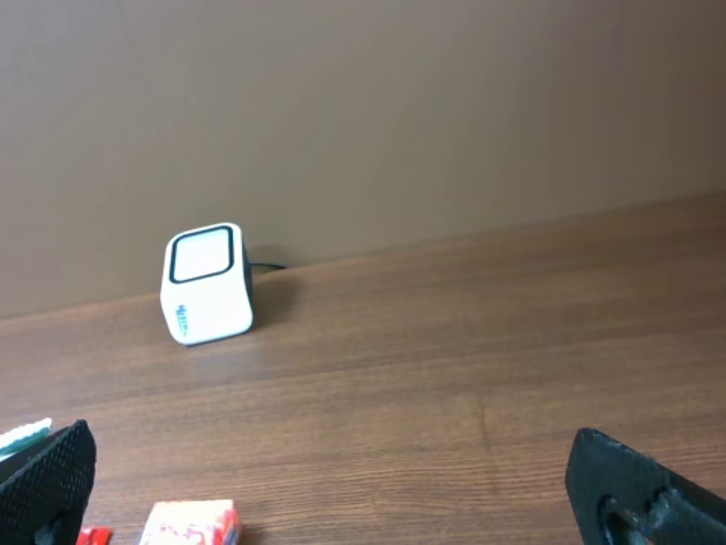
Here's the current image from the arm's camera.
(1) Measure how far the package @ [186, 523] is from the gripper's fingertips. In centimeters, please. No need to be exact. Spell it out.
Solution: Twenty-one centimetres.
